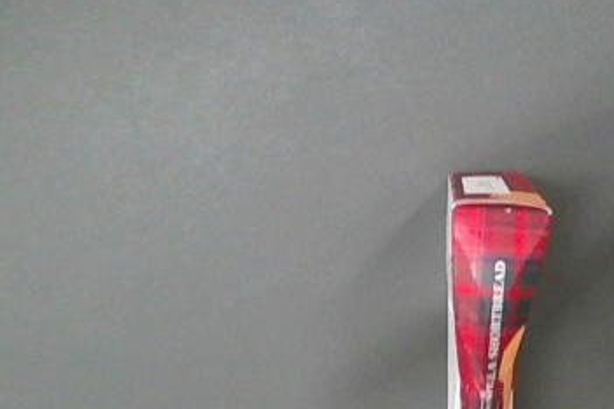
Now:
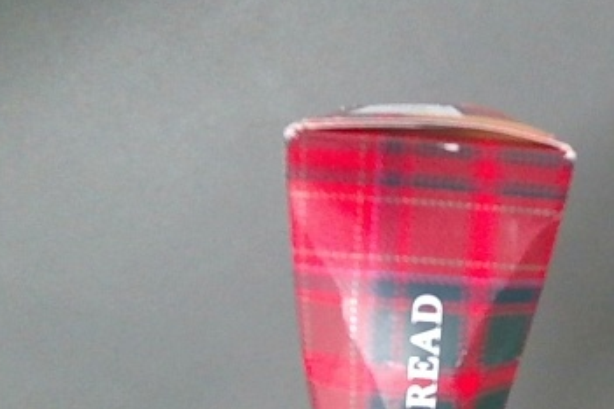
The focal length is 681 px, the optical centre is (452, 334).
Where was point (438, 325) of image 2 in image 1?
moved
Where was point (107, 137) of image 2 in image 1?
[104, 100]
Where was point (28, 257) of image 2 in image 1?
[0, 278]
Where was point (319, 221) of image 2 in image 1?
moved
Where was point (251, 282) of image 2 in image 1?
[312, 303]
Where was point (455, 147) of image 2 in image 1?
moved
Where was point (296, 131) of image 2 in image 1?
moved
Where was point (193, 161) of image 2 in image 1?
[228, 132]
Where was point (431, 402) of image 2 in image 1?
moved
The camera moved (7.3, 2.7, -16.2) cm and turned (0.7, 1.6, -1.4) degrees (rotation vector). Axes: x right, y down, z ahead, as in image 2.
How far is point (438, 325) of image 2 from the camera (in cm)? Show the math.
Match in image 1: it moved, so can't triangulate
Depth ≈ 9.6 cm
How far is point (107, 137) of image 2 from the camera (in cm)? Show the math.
Match in image 1: (104, 100)
Lens distortion: small
Without the rotation = (104, 100) rotated by (-0.7, -1.6, 1.4) degrees = (87, 97)
Parallax in y = 97 − 137 = -40 px
Pixels from centre = 97 − 334 = -237 px
Depth = (focal length × move down − pixels from centre × move ahead) / parallax = (681 × 2.7 − (-237) × (-16.2)) / (-40) = (1838.7 − 3839.4) / (-40) = -2000.7 / (-40) = 50.0 cm
